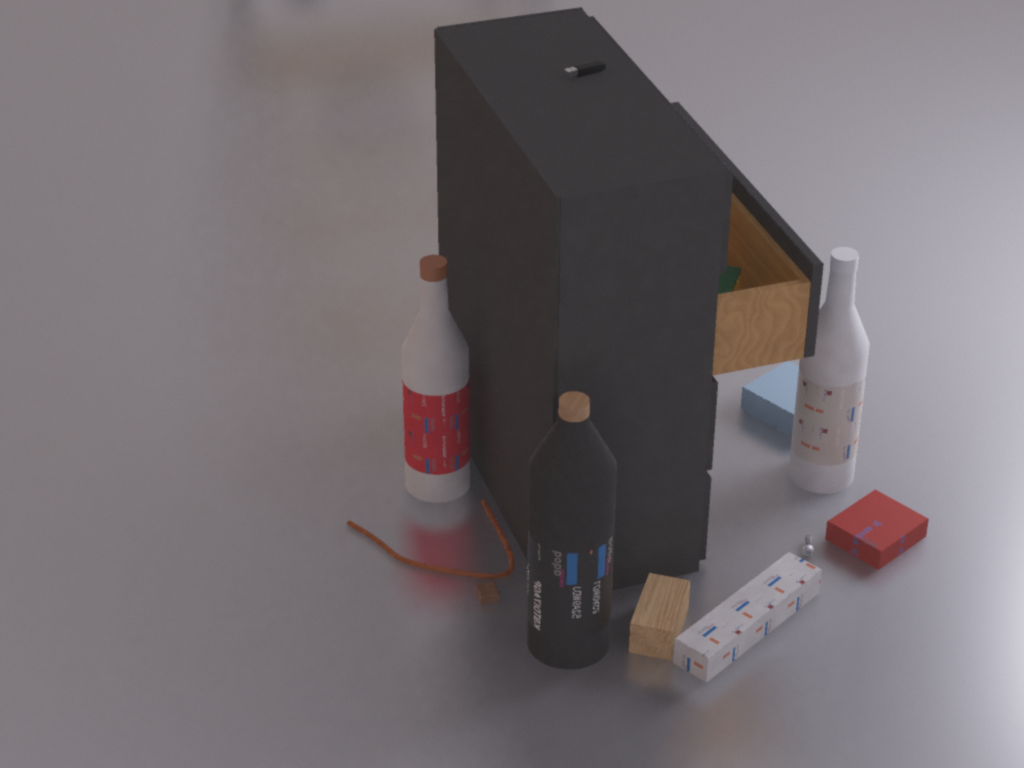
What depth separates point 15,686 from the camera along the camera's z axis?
213.6 cm

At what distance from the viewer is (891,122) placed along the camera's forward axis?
319.4 centimetres

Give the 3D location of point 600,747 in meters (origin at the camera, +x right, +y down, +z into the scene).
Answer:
(0.088, 0.362, 2.065)

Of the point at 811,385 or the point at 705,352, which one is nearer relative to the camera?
the point at 705,352

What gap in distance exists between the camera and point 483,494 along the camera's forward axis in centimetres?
240.8

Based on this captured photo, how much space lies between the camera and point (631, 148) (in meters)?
2.050

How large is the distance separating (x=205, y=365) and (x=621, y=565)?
67.1 centimetres

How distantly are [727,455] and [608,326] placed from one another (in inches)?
18.06

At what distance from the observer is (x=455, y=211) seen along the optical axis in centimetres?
233.4

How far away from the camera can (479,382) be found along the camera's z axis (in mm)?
2368

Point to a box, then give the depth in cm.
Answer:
(876, 529), 231.3 cm

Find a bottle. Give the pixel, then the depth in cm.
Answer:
(831, 387), 232.8 cm

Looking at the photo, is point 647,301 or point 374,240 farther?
point 374,240

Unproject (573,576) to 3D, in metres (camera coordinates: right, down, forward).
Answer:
(0.062, 0.194, 2.090)

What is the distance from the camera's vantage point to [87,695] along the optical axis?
2.125 m

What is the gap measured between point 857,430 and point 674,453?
30.0cm

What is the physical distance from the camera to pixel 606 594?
6.984 feet

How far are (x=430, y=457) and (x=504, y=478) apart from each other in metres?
0.090

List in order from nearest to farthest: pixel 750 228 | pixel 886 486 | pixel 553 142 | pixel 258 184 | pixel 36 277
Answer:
1. pixel 553 142
2. pixel 750 228
3. pixel 886 486
4. pixel 36 277
5. pixel 258 184
